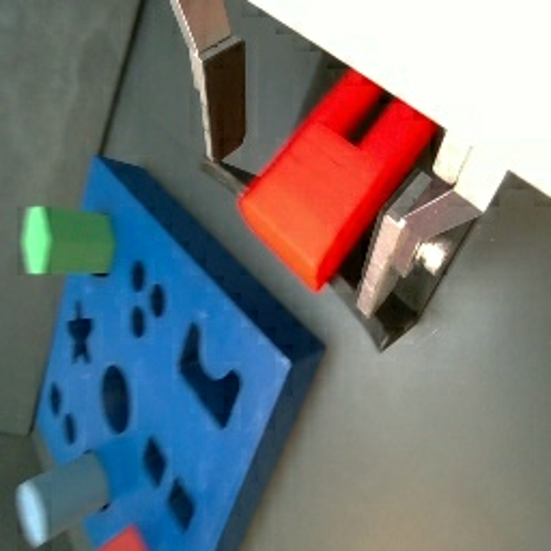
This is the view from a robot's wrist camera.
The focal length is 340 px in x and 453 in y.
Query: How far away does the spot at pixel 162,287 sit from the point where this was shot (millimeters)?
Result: Roughly 257 mm from the viewpoint.
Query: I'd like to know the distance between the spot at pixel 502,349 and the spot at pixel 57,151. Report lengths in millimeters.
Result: They're about 410 mm apart.
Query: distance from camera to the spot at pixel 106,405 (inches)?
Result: About 11.4 in.
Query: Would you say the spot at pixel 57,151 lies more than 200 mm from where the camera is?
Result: yes
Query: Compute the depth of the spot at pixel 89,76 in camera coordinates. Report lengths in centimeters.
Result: The spot at pixel 89,76 sits about 33.4 cm away.
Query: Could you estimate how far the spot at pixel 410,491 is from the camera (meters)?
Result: Maybe 0.198 m.
